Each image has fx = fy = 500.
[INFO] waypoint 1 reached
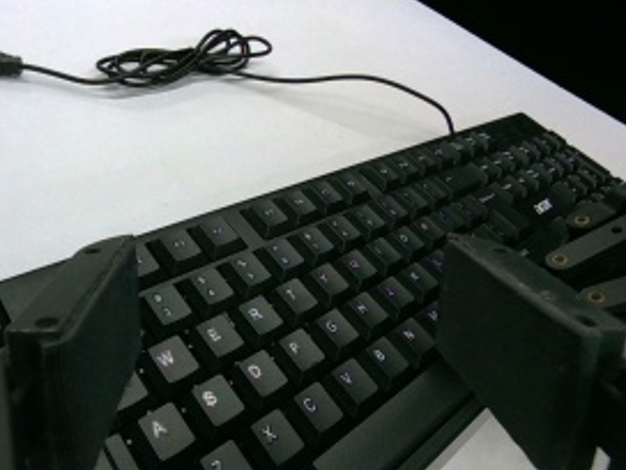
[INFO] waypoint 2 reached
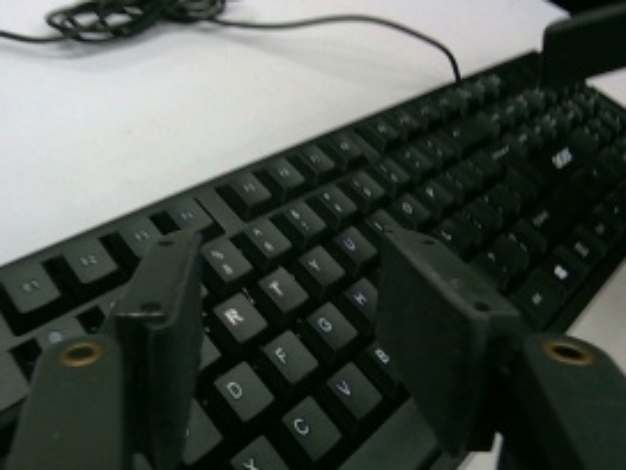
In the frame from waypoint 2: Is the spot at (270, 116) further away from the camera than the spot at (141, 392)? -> Yes.
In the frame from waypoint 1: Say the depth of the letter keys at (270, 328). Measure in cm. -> 18.1 cm.
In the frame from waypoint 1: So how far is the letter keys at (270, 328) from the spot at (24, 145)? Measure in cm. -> 15.7 cm.
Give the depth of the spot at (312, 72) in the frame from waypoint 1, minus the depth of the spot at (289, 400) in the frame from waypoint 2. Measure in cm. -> 25.1 cm.
